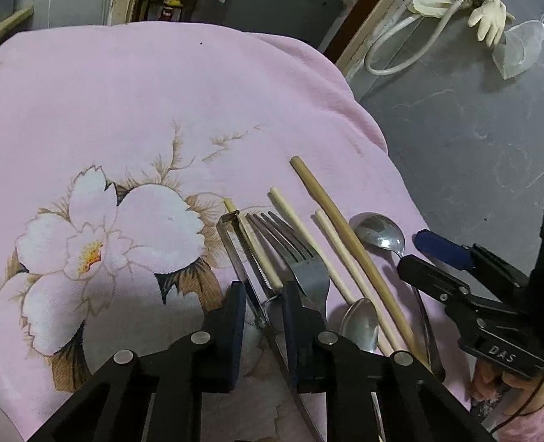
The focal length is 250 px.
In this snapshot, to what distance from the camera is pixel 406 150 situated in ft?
2.344

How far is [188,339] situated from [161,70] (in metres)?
0.208

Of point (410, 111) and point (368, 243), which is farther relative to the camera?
point (410, 111)

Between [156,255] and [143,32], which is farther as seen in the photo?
[143,32]

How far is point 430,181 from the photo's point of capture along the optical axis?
0.653m

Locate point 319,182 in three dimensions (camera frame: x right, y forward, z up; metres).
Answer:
(0.036, 0.186, 0.029)

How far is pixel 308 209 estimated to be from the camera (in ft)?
0.551

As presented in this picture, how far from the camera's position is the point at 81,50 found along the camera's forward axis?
0.482 feet

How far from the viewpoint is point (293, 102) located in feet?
0.746

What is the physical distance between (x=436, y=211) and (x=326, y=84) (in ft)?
1.953

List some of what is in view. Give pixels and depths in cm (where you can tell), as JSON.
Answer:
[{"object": "tan stick", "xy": [342, 224], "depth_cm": 16.7}, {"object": "fork", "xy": [292, 248], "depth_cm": 13.7}, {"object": "small spoon", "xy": [360, 325], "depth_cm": 11.7}, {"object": "grey floor", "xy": [485, 133]}, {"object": "pink flowered cloth", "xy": [103, 113], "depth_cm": 13.2}, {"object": "knife", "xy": [307, 413], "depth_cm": 9.9}]

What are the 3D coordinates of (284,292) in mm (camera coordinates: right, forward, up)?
(6, 109, -32)

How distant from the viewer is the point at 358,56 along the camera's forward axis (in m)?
0.668

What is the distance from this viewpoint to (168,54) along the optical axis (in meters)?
0.189

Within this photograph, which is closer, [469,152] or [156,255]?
[156,255]

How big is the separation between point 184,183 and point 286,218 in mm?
64

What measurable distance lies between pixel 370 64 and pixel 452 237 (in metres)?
0.617

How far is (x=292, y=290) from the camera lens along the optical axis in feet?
0.363
